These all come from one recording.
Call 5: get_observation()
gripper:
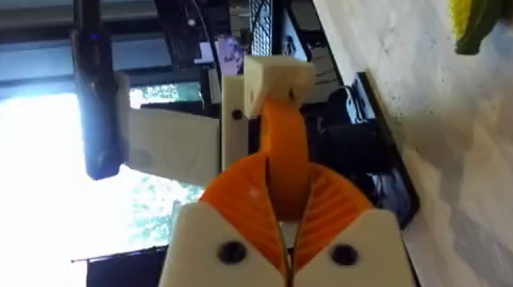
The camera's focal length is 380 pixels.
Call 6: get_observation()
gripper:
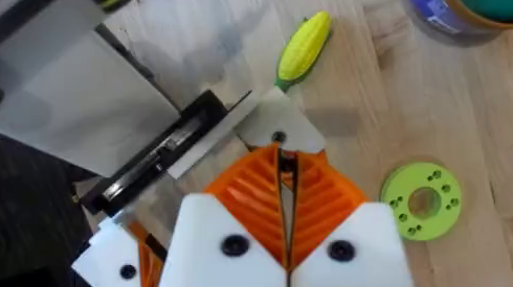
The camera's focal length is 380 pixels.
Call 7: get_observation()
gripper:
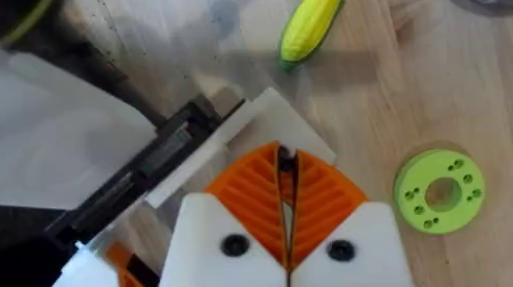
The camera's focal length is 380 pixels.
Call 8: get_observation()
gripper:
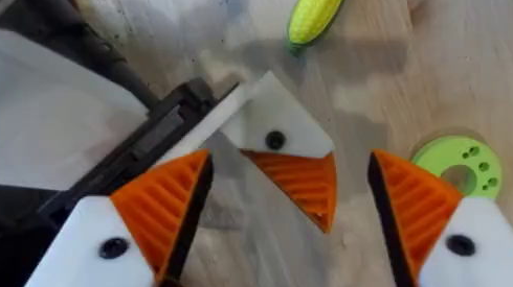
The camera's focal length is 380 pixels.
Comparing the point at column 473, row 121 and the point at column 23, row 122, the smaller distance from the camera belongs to the point at column 23, row 122.
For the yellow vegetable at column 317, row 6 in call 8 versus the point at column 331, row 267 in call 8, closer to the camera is the yellow vegetable at column 317, row 6 in call 8.
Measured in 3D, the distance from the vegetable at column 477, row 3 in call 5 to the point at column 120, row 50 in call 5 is 3.55m.
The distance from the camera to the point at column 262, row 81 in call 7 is 0.38m.
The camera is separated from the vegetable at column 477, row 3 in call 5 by 0.24m.
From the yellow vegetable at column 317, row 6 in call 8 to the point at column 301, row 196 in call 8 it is 0.18m.
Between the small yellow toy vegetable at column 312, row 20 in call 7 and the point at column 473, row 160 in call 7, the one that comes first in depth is the small yellow toy vegetable at column 312, row 20 in call 7.
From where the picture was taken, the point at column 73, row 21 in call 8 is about 0.20m away.
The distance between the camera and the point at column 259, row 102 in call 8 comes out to 0.20m.
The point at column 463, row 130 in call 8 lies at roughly 0.37m from the camera.
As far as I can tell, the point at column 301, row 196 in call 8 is 0.22m from the camera.
